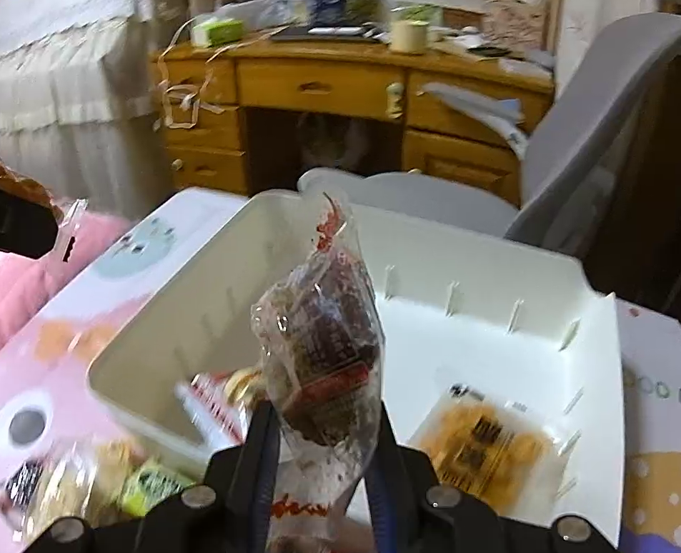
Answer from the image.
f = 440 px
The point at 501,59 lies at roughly 99 cm from the camera.
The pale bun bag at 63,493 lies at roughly 21 cm from the camera.
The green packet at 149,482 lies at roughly 23 cm from the camera.
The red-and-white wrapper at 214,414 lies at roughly 25 cm from the camera.
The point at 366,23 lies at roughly 124 cm from the camera.
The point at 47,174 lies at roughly 152 cm from the camera.
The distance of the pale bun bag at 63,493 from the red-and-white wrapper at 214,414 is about 11 cm.
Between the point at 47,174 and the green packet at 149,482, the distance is 180 cm.
